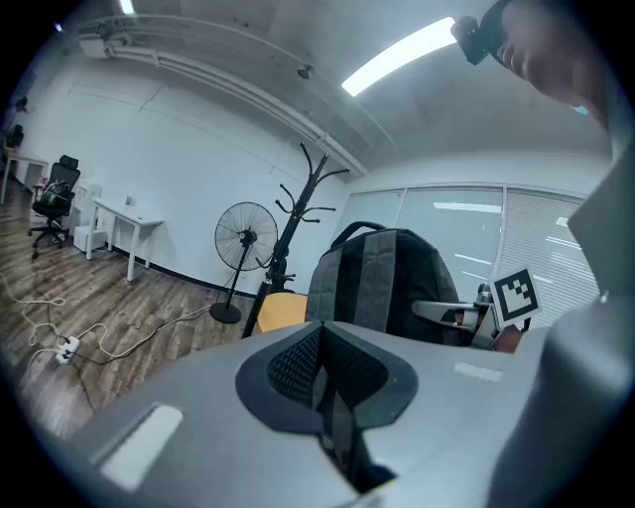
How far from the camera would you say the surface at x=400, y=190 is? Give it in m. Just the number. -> 1.69
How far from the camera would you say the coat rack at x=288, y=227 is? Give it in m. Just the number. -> 0.75
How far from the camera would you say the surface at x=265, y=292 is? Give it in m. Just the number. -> 0.72
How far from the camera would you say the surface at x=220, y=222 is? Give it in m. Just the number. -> 1.44
